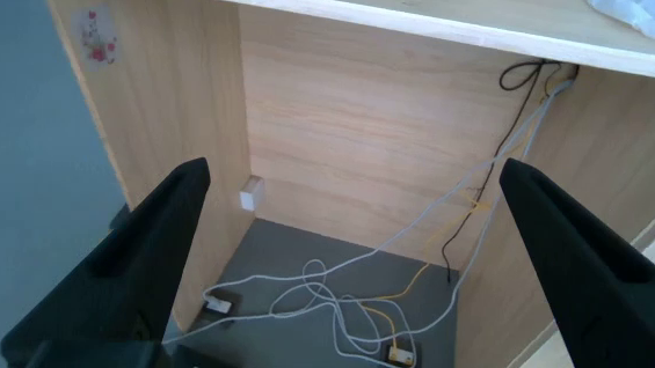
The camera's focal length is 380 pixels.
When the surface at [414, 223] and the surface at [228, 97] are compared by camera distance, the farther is the surface at [414, 223].
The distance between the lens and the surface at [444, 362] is 105 cm.
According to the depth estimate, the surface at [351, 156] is 106 cm from the camera.
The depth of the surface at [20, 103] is 170 cm.
